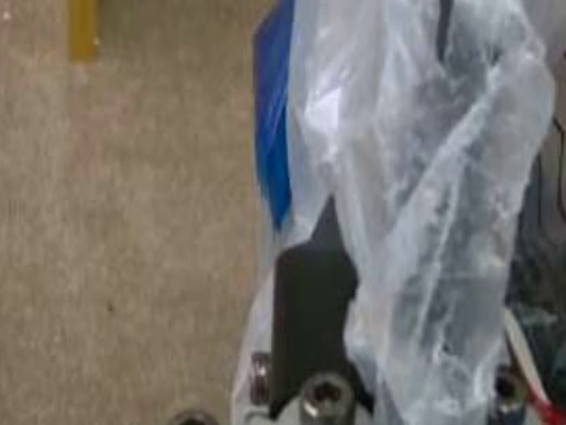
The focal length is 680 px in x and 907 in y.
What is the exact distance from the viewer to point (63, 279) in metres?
0.52

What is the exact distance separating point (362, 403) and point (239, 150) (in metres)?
0.54

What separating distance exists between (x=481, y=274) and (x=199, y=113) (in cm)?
57.3

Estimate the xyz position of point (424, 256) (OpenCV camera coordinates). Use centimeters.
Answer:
(2.0, 0.5, 9.4)

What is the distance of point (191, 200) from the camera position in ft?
1.94

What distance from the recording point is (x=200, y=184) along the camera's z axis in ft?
1.98

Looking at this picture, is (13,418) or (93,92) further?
(93,92)

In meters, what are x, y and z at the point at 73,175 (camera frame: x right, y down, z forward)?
(-0.176, -0.023, 0.577)

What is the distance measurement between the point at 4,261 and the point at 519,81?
1.624 feet

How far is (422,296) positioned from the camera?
9.4 cm

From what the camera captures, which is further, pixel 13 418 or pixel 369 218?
pixel 13 418

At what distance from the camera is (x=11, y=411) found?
1.509 ft

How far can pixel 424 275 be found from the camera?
3.69 inches

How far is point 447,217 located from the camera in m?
0.09

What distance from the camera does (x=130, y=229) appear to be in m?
0.56

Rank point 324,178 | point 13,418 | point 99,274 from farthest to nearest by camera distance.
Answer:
point 99,274 > point 13,418 > point 324,178

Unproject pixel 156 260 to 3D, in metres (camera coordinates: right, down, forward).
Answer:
(-0.101, 0.029, 0.550)

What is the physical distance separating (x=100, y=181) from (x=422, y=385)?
520mm

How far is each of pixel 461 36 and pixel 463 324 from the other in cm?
3.0

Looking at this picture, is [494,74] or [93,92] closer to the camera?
[494,74]

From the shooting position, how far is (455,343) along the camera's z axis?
0.09 metres

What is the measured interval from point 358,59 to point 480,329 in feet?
0.14

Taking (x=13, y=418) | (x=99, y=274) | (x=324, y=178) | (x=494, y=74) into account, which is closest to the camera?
(x=494, y=74)
